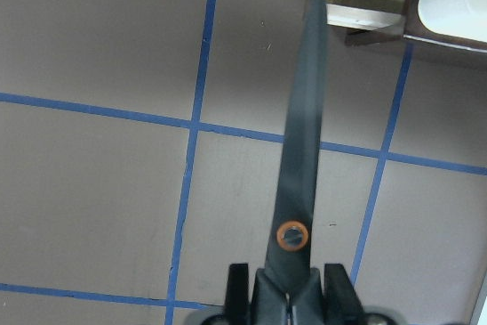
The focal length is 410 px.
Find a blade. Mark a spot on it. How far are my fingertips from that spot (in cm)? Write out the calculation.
Where the fingertips would meet: pixel (285, 290), depth: about 16.0 cm
Blade: pixel (285, 267), depth: about 14.3 cm
Ahead = object depth - fingertip depth = 14.3 - 16.0 = -1.7 cm
Right of the fingertips: about -0.1 cm
Down from the fingertips: about -1.4 cm
Distance = sqrt(ahead^2 + right^2 + down^2) = sqrt((-1.7)^2 + (-0.1)^2 + (-1.4)^2) = 2.2 cm
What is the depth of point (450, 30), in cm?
28.1
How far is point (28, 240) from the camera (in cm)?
50.4
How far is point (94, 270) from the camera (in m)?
0.52
